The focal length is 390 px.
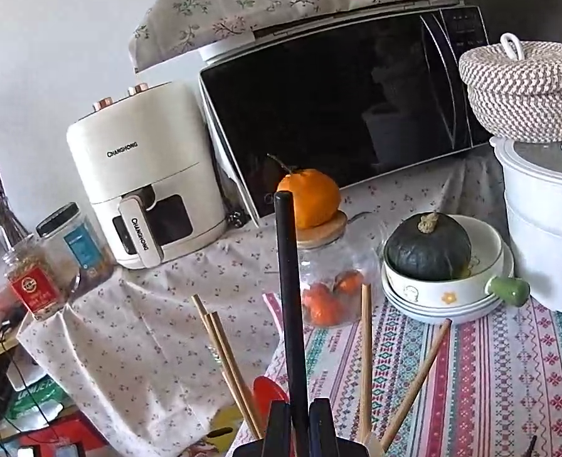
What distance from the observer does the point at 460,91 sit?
1.777ft

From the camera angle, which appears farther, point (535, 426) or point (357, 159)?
point (357, 159)

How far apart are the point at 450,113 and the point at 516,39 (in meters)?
0.192

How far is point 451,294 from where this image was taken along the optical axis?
380 mm

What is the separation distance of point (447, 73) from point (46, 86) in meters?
0.802

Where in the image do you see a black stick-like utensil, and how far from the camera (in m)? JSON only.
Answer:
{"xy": [288, 310], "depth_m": 0.118}

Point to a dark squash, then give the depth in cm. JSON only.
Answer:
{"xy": [431, 247], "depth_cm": 40.6}

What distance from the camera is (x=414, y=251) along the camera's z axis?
0.413 metres

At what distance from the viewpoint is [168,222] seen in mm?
615

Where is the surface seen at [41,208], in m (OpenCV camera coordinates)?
(-0.573, -0.078, 0.805)

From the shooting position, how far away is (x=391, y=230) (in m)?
0.648

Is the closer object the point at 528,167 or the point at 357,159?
the point at 528,167

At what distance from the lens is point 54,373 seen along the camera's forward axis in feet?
2.143

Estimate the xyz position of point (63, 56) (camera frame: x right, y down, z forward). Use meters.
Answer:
(-0.480, -0.410, 0.708)

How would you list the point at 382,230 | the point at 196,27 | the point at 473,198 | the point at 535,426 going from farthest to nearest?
1. the point at 473,198
2. the point at 382,230
3. the point at 196,27
4. the point at 535,426

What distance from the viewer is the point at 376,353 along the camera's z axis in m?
0.419

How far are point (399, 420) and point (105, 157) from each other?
1.826 ft

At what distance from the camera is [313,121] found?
21.27 inches

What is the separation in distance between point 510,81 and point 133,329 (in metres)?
0.684
